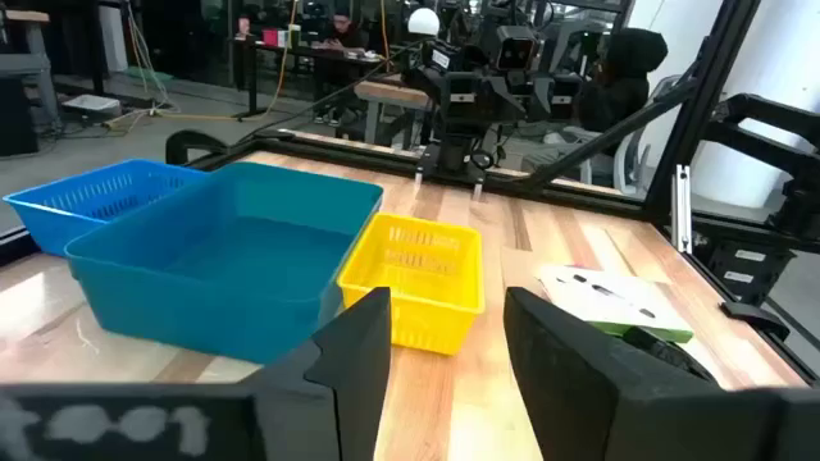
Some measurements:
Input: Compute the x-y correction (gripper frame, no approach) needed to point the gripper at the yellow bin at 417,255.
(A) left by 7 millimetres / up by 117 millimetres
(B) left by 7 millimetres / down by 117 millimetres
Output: B
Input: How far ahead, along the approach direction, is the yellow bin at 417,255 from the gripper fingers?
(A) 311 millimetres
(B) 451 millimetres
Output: A
